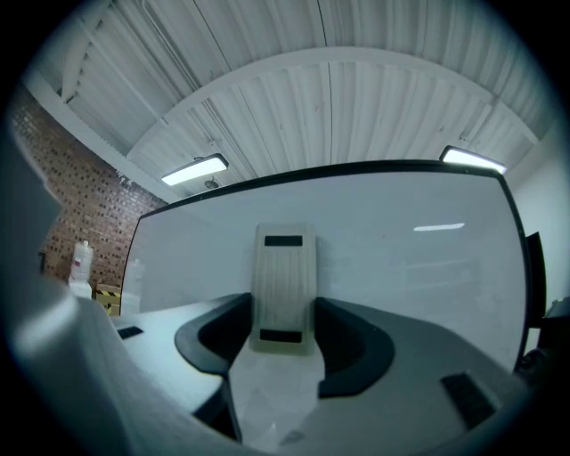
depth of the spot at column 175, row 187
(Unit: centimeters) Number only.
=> 239.0
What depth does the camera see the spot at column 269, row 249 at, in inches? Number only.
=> 4.1
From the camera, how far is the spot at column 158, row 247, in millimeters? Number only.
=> 304
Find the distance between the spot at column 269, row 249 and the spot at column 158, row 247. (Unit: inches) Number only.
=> 15.7
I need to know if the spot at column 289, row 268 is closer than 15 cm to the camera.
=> Yes.
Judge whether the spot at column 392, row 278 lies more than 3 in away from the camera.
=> Yes.
